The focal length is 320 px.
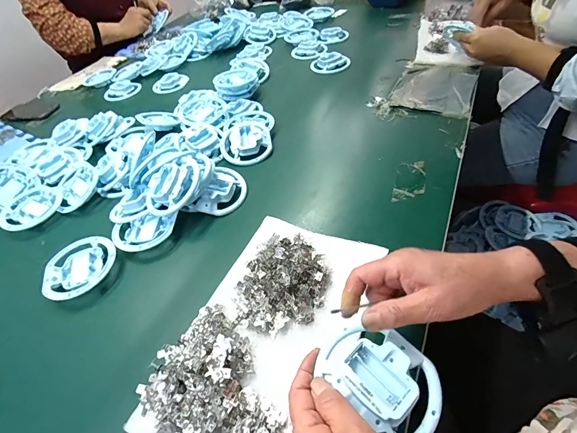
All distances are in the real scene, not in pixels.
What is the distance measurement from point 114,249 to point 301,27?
0.949 metres

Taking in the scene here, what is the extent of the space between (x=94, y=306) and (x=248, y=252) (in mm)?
227

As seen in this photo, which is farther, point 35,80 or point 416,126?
point 35,80

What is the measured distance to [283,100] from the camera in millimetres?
770

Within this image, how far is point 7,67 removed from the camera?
1240mm

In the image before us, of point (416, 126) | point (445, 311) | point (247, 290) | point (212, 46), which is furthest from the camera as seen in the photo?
point (212, 46)

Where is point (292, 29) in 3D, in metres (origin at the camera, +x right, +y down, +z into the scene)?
(0.012, -0.624, 1.061)

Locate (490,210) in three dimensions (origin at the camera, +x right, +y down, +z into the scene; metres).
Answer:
(0.545, -0.016, 0.857)

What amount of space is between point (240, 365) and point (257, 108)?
1.889 ft

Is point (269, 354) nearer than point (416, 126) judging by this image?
Yes

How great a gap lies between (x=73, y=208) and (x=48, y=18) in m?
0.870

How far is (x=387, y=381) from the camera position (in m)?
0.267

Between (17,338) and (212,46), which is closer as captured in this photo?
(17,338)

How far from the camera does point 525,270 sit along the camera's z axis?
268 mm

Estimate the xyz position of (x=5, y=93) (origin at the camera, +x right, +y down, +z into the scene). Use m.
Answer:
(-1.113, -0.483, 1.251)

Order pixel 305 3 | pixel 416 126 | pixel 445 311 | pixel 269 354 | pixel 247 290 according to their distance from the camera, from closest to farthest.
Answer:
1. pixel 445 311
2. pixel 269 354
3. pixel 247 290
4. pixel 416 126
5. pixel 305 3

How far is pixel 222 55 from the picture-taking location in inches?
42.19

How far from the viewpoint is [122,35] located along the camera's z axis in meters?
1.151

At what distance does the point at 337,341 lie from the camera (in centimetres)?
29.8

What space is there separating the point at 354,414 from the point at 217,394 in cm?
14.2

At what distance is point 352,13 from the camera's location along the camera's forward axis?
1.125 meters

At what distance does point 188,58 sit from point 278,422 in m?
1.081

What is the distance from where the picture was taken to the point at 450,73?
0.737 meters
